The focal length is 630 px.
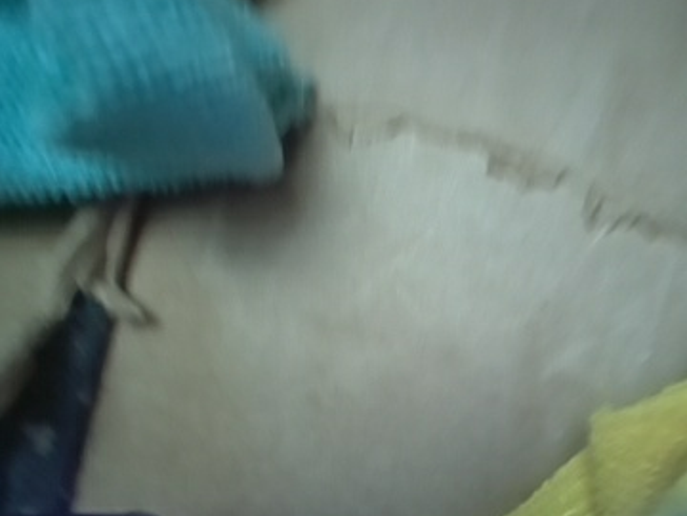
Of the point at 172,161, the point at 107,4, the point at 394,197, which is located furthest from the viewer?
the point at 394,197

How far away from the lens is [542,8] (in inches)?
4.49

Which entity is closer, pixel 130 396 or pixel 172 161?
pixel 172 161

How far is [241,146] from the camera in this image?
0.303 feet

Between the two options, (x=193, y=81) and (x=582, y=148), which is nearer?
(x=193, y=81)

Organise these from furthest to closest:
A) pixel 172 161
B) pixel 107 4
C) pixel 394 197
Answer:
pixel 394 197 > pixel 172 161 > pixel 107 4

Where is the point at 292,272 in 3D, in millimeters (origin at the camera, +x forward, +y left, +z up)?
(116, 9, -3)

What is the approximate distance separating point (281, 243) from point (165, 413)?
0.126 feet

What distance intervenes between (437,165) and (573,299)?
3.4 cm

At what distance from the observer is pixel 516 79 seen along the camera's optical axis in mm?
113

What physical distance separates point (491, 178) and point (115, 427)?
8.3 centimetres

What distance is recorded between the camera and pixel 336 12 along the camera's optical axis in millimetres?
121

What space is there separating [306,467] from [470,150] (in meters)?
0.06

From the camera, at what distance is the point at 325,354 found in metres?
0.11

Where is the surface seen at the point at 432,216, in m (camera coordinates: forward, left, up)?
(0.112, -0.016, 0.007)

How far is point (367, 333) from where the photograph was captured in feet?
0.37

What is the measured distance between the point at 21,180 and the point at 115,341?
3.3 cm

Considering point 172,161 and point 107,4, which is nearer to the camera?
point 107,4

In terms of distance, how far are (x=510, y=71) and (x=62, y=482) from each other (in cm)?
11.1

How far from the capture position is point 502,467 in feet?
0.34

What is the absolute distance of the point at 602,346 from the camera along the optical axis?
0.10 metres

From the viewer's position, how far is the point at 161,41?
0.232ft

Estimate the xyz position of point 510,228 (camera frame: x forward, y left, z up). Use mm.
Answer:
(110, -29, 5)
